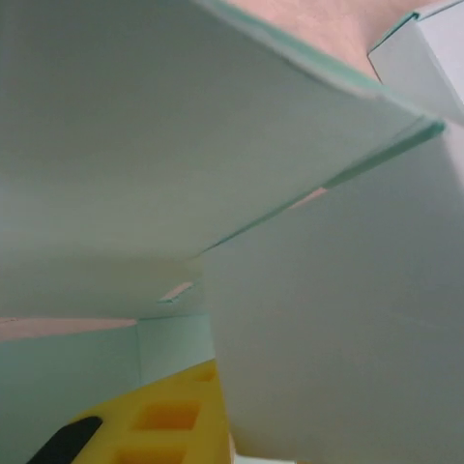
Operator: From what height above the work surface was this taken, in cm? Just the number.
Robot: 15.5
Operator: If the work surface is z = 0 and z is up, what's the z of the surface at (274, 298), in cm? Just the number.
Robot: 10.0
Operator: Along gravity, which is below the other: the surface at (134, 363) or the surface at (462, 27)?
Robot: surface at (134, 363)
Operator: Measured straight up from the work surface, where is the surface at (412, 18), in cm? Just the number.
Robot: 3.8
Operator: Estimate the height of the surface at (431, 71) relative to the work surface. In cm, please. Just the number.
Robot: 3.4
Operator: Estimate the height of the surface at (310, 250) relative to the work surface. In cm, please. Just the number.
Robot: 10.9
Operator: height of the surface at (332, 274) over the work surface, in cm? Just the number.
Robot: 11.2
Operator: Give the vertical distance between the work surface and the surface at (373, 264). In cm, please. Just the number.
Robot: 11.9
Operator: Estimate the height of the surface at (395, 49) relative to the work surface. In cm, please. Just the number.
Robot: 2.0
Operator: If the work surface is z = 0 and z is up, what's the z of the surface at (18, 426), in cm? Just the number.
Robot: 0.0
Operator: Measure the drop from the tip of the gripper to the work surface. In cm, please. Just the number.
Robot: 7.1
